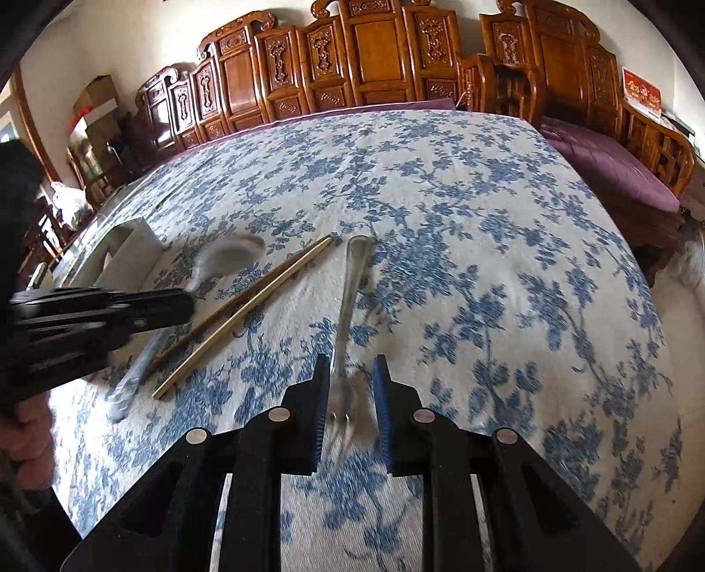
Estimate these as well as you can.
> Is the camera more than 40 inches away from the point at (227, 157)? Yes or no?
No
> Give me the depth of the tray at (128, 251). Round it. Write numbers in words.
Nine inches
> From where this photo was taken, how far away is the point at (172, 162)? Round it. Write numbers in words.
Twenty-six inches
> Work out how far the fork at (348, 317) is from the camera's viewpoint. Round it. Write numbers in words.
Seven inches
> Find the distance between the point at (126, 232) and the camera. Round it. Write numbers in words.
Eleven inches
